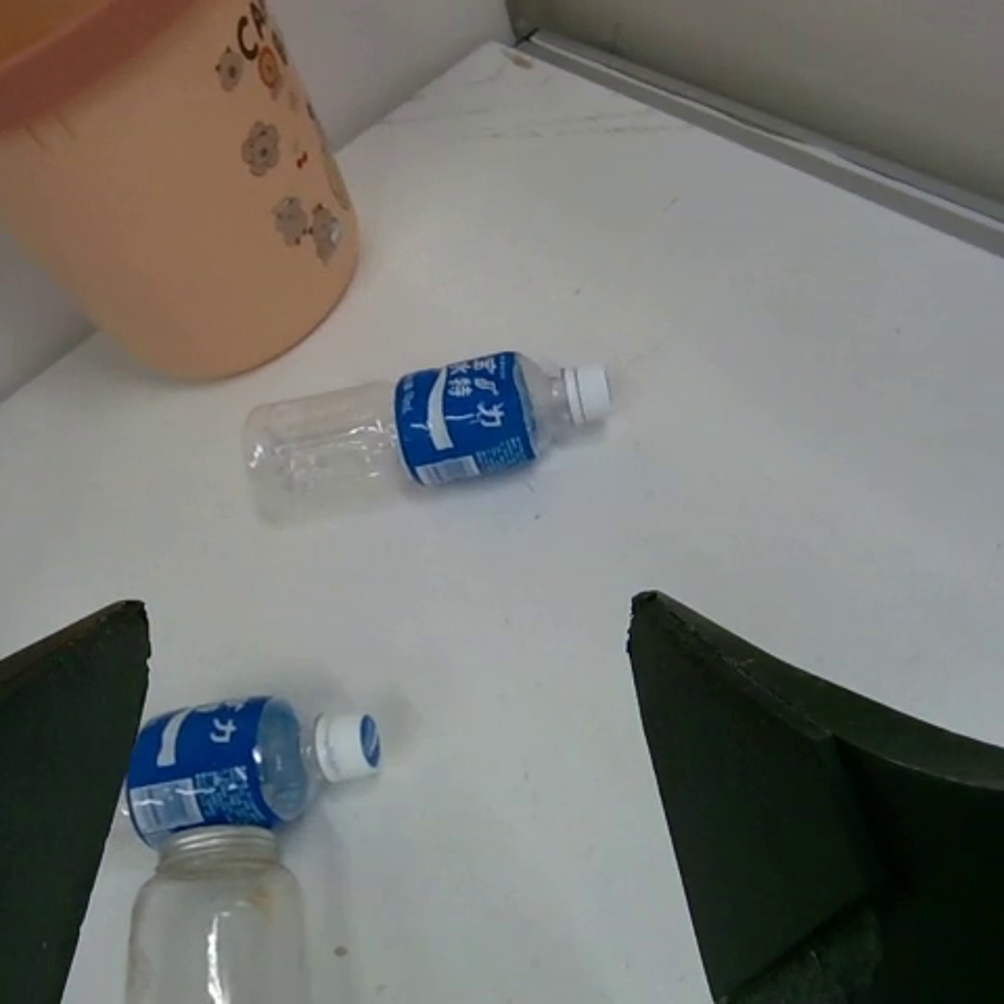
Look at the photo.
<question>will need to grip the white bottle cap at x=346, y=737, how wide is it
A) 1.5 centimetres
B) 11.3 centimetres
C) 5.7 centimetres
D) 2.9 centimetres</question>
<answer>D)</answer>
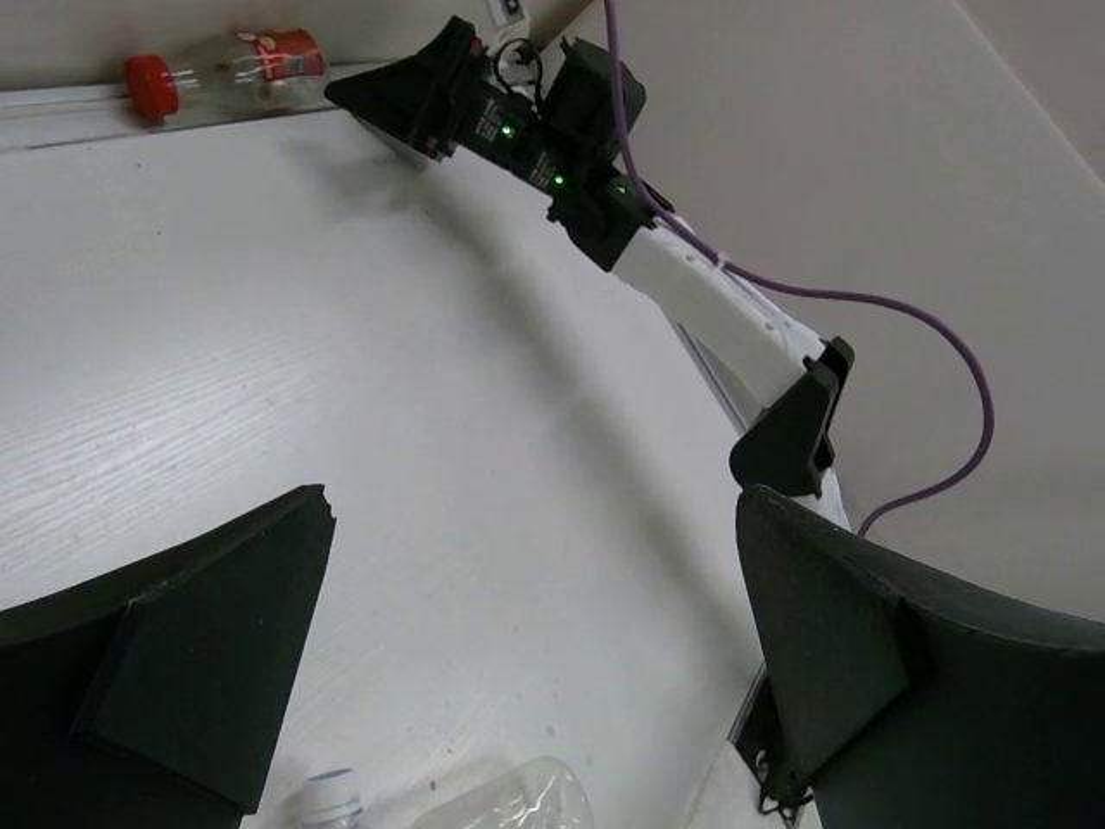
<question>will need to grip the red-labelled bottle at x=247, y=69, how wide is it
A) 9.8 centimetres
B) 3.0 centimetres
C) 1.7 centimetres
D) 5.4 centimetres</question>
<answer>D)</answer>
